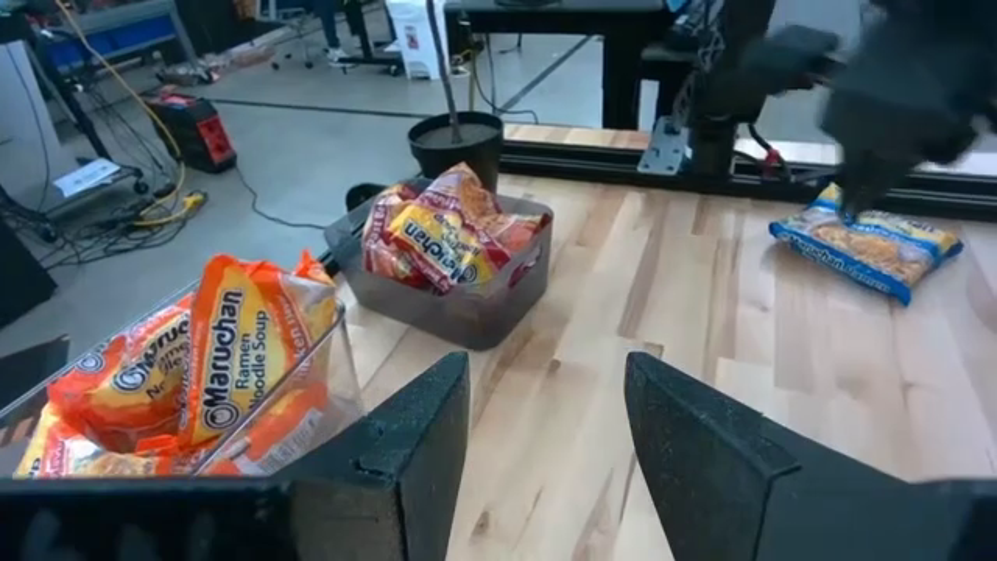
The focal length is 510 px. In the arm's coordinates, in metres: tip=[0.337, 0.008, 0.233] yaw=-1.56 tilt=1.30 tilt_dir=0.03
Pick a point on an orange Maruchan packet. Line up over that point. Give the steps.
Orange Maruchan packet: at (274, 443)
Spot straight below the gripper: below the image
Offset right in the image ≈ -0.176 m
Offset up in the image ≈ 0.134 m
Image right, in the arm's axes = (cos(yaw), sin(yaw)) = (cos(-1.56), sin(-1.56)) = (0.011, -1.000)
Image up, in the arm's axes = (-sin(yaw), cos(yaw)) = (1.000, 0.011)
Move = offset right × image right + offset up × image up = -0.176 × (0.011, -1.000) + 0.134 × (1.000, 0.011) = (0.132, 0.177) m
New position = tip + move = (0.337, 0.008) + (0.132, 0.177) = (0.469, 0.185) m
Distance to move = √(0.132² + 0.177²) = 0.221 m
Lined up before the move (within 0.02 m)? 0.221 ≥ 0.02, so no
